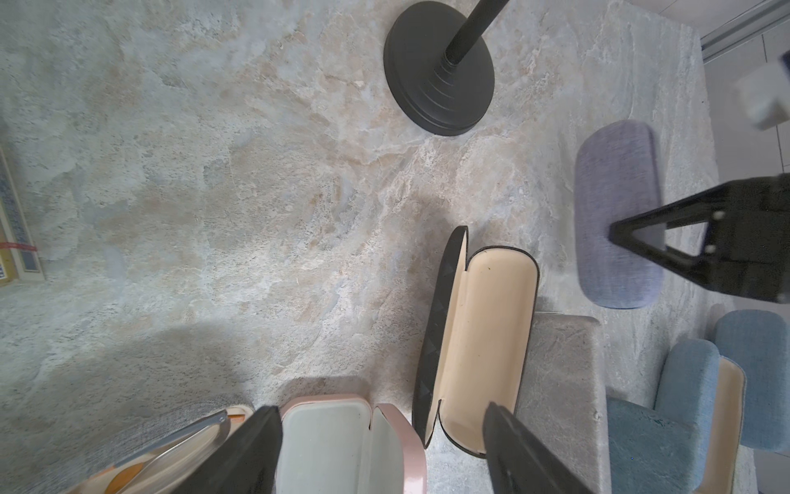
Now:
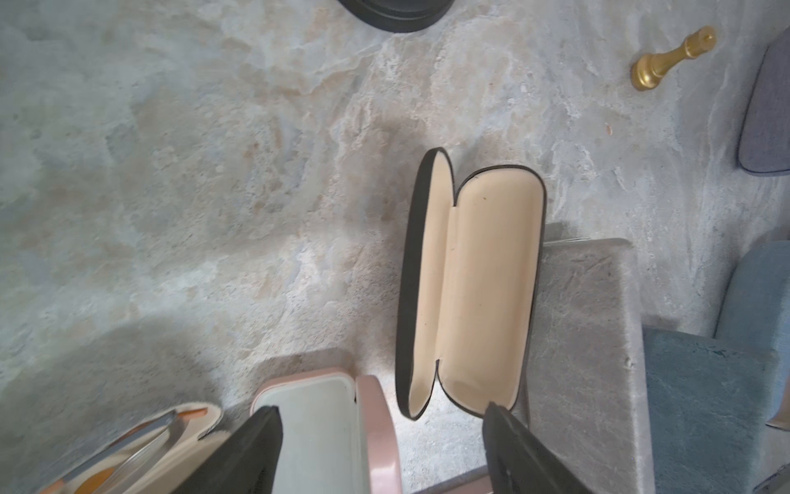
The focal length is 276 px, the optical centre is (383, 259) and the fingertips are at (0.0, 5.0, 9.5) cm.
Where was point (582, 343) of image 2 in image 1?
[561, 397]
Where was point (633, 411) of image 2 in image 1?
[598, 458]
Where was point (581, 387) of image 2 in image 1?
[558, 435]
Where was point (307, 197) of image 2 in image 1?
[352, 243]
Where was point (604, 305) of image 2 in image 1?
[579, 367]
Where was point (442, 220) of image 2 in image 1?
[458, 280]
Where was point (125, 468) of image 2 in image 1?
[152, 467]
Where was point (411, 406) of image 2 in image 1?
[426, 433]
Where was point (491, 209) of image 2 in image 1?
[494, 278]
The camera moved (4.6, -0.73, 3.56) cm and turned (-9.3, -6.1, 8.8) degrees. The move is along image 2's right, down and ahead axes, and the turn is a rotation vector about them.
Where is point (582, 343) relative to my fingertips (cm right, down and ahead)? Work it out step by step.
Match in image 1: (561, 397)
Lens distortion: small
With the camera's turn undone = (561, 397) rotated by (9.3, 6.1, -8.8) degrees = (610, 323)
Parallax in x = 610 - 582 = 28 px
Pixels from centre = 610 - 383 = 227 px
Depth = (focal length * move right - pixels from centre * move ahead) / parallax = (276 * 4.6 - 227 * 3.56) / 28 = (1269.6 - 808.12) / 28 = 461.48 / 28 = 16.5 cm
Right of the camera ~ 12.0 cm
Down from the camera ~ 4.7 cm
From the fingertips = (right, down, depth) - fingertips = (12.0, 4.7, 16.5) - (0.0, 5.0, 9.5) = (12.0, -0.3, 7.0) cm
Between the fingers? no
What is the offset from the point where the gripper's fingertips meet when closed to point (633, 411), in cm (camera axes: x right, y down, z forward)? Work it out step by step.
Match in image 1: (598, 458)
Lens distortion: small, but non-square pixels can throw off triangulation
Estimated depth ~ 15.5 cm
Right of the camera ~ 14.1 cm
Down from the camera ~ 8.0 cm
From the fingertips = (right, down, depth) - fingertips = (14.1, 8.0, 15.5) - (0.0, 5.0, 9.5) = (14.1, 3.0, 6.0) cm
Between the fingers? no
